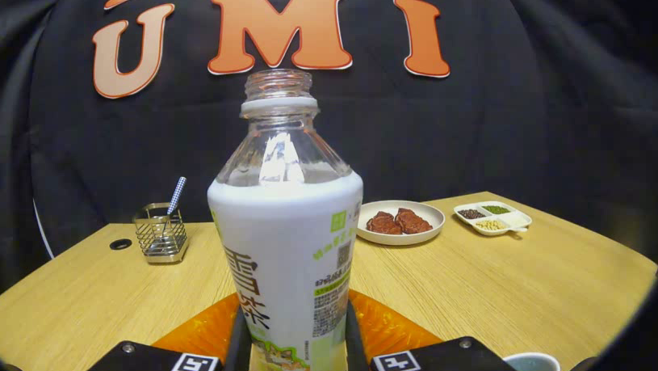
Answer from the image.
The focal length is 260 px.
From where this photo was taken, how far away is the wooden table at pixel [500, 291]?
25 centimetres.
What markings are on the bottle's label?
The white label has large dark Chinese characters, smaller print and a square code.
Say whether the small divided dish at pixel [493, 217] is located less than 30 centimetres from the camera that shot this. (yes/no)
No.
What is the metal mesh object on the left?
It is a small wire basket with a thin, light-coloured handle sticking out of it.
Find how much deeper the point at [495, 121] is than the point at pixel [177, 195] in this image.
27 centimetres.
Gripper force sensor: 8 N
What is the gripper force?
8 N
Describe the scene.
A gripper holds an open bottle with a white label over a light wooden table. Behind it are a wire basket, a plate of reddish-brown food and a small divided dish. A black cloth with large orange letters hangs at the back.
